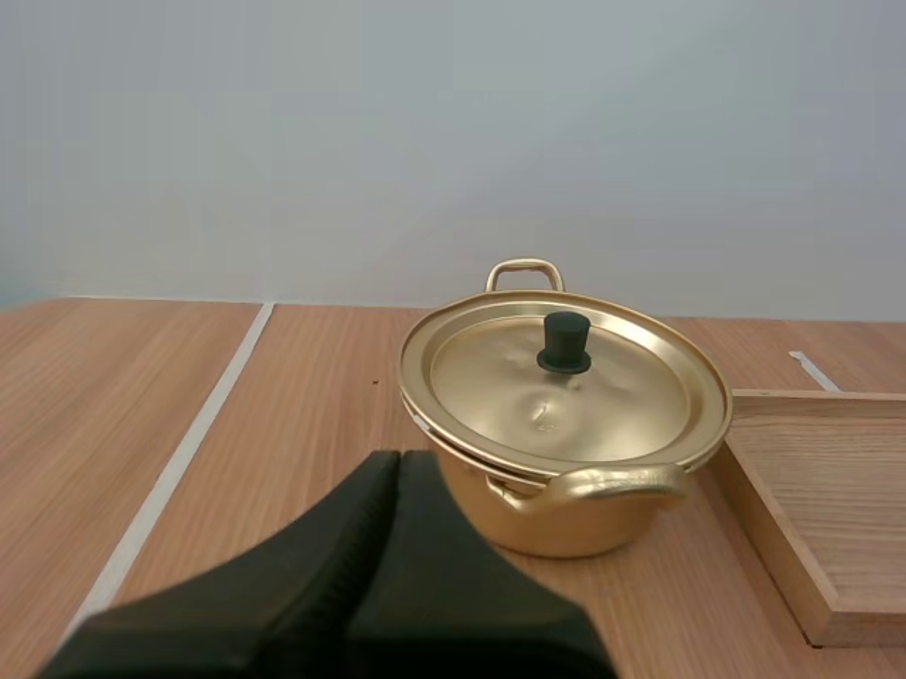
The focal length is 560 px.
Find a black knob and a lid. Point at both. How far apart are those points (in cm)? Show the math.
Black knob: at (564, 354), depth ≈ 27.9 cm
Lid: at (545, 382), depth ≈ 27.3 cm
Offset in the image plane ≈ 1.7 cm
Depth offset = 27.9 - 27.3 = 0.6 cm
Straight-line distance = sqrt(offset in the image plane^2 + depth offset^2) = sqrt(1.7^2 + 0.6^2) = 1.8 cm
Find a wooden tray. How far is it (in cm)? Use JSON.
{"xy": [810, 467], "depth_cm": 32.4}
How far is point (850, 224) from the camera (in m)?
0.462
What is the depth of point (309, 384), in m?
0.389
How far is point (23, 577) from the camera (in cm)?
24.9
